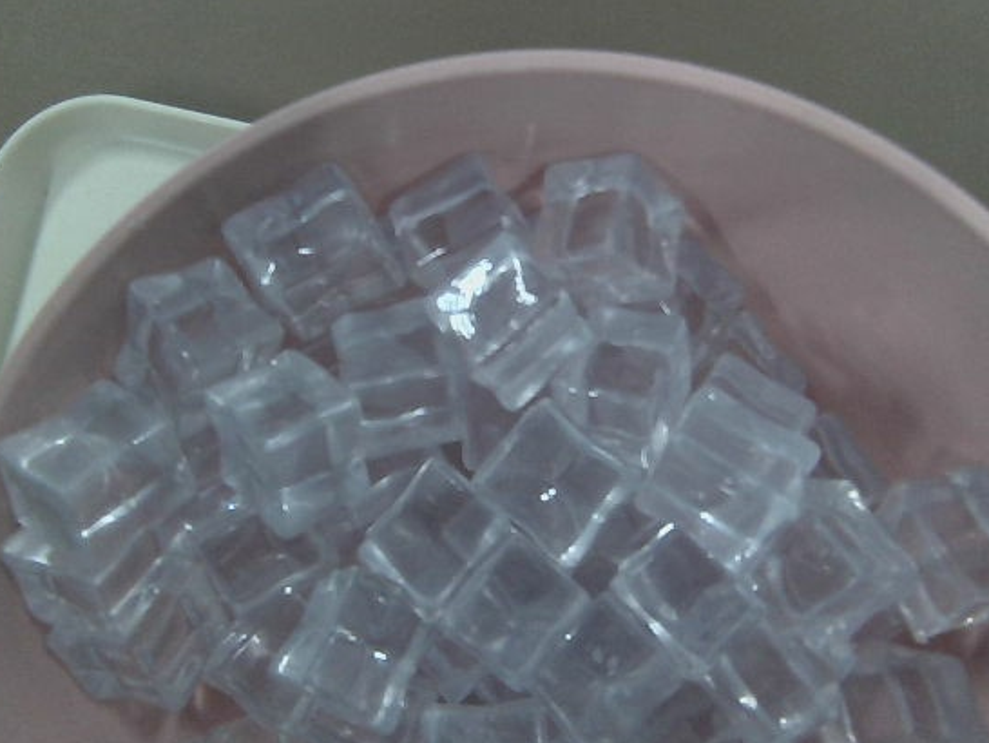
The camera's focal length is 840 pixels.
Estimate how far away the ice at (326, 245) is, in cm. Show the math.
Real size ≈ 2.5 cm
Endpoints: (253, 287), (373, 219)
Apparent size = √((373 − 253)² + (287 − 219)²) = 138 px
Depth = focal length × real size / apparent size = 840 × 2.5 / 138 = 15.2 cm
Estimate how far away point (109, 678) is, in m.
0.154
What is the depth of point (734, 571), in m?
0.154
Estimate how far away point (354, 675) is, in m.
0.161
